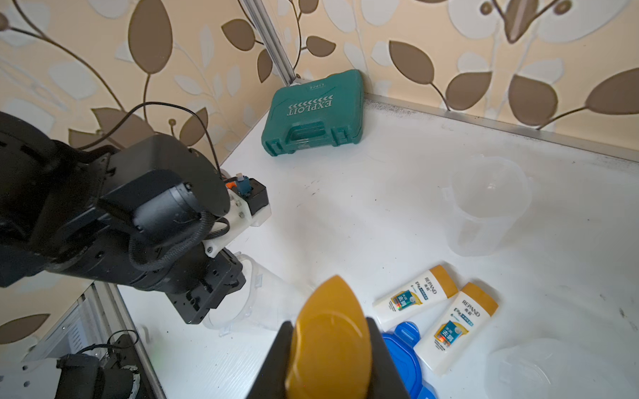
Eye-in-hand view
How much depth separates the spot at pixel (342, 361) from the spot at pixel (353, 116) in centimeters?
44.3 cm
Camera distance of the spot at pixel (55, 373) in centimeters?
36.7 cm
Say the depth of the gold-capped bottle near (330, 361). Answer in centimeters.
6.8 cm
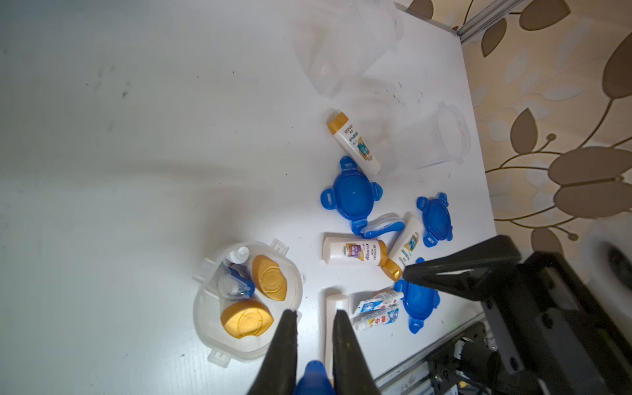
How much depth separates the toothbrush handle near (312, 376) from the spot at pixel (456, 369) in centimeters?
36.7 cm
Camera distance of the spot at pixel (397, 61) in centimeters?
49.6 cm
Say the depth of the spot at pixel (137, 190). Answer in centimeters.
25.2 cm
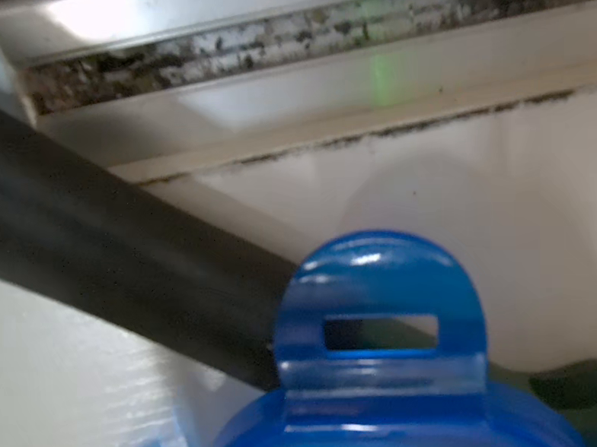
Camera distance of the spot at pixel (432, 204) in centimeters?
9.6 cm
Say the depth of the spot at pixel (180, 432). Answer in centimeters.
11.6 cm
